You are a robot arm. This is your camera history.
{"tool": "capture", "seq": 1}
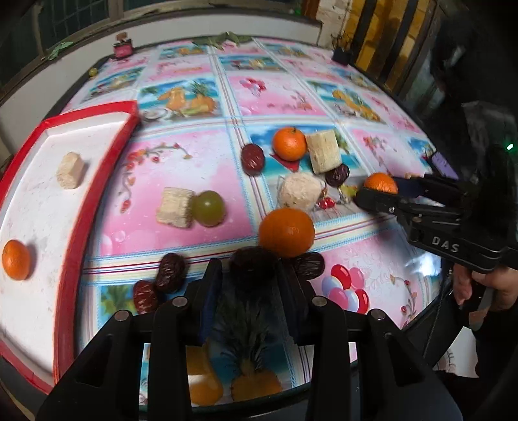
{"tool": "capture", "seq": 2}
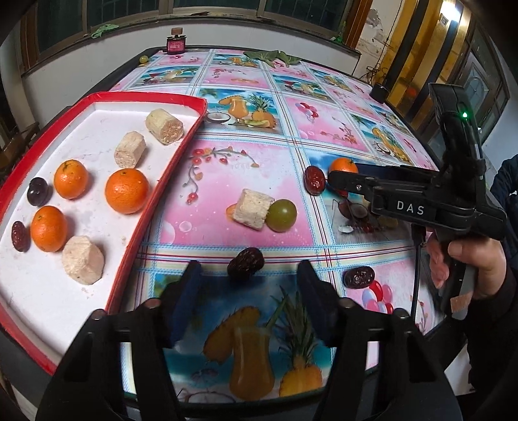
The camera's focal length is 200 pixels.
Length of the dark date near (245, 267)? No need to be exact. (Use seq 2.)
A ruler laid along the dark date near (245, 267) would read about 3 centimetres.
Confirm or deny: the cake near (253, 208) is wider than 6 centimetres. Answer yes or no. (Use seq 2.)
No.
